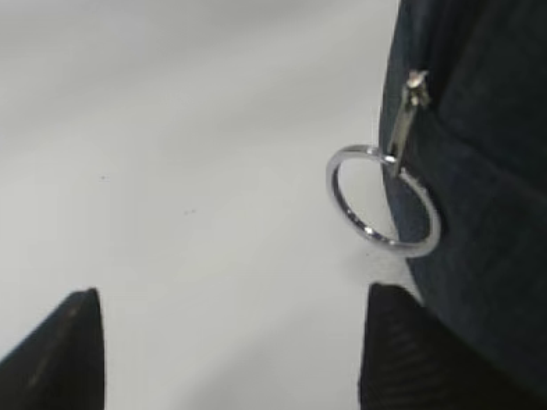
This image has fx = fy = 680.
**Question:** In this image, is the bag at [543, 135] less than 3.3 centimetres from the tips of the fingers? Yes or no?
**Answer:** no

